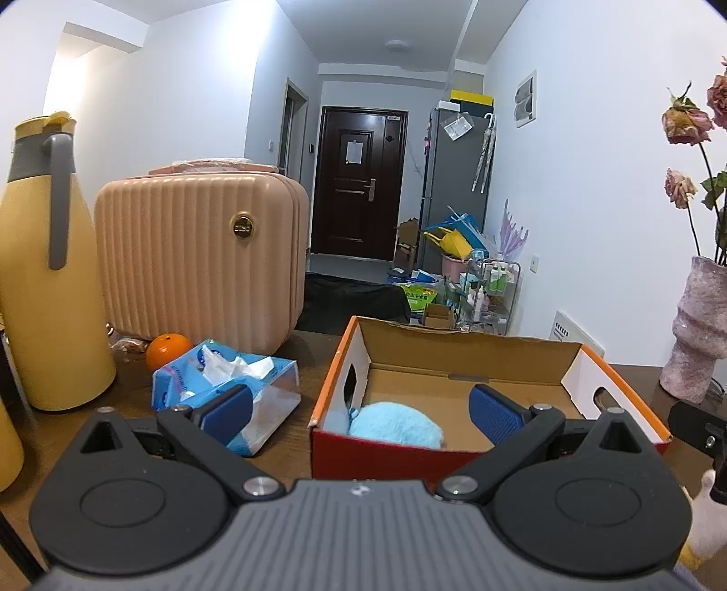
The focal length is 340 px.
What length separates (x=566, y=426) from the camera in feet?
0.28

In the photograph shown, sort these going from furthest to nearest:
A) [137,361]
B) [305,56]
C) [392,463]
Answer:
1. [305,56]
2. [137,361]
3. [392,463]

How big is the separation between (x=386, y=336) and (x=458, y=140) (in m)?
2.70

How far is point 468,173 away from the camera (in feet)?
8.77

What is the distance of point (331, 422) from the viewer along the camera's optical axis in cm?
24.9

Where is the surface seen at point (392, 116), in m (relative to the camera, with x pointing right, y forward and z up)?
(0.410, 4.110, 2.536)

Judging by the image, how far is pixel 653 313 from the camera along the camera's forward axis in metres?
0.71

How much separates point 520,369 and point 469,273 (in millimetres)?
1861

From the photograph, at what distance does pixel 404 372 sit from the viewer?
44.1cm

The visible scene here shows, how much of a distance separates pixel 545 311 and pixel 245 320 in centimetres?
149.6

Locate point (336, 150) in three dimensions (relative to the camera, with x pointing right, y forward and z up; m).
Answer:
(-0.359, 4.337, 2.099)

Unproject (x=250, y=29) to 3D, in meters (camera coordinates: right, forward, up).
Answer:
(-0.910, 1.989, 2.234)

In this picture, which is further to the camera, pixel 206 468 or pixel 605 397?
pixel 605 397

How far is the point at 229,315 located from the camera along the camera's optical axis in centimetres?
38.9

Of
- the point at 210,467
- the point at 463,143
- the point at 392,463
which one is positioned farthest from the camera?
the point at 463,143

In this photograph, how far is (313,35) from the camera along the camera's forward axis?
2.82m

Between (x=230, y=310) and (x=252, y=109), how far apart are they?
255.4 cm

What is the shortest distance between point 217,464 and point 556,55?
2.10 meters

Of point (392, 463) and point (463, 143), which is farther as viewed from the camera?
point (463, 143)

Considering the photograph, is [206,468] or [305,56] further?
[305,56]

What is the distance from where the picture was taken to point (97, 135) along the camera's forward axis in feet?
7.51

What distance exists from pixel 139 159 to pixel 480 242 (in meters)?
2.94

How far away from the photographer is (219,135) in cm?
228.9
